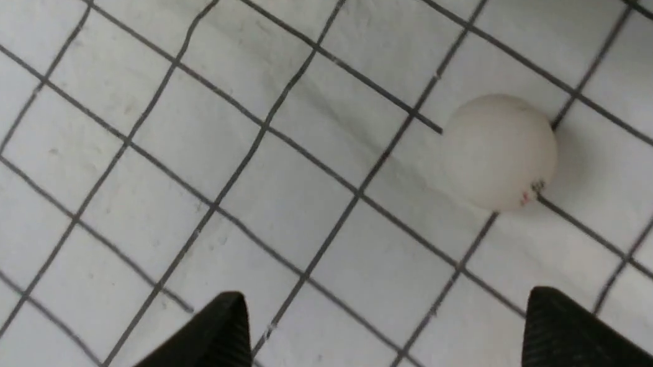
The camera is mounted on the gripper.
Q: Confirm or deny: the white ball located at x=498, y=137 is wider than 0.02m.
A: yep
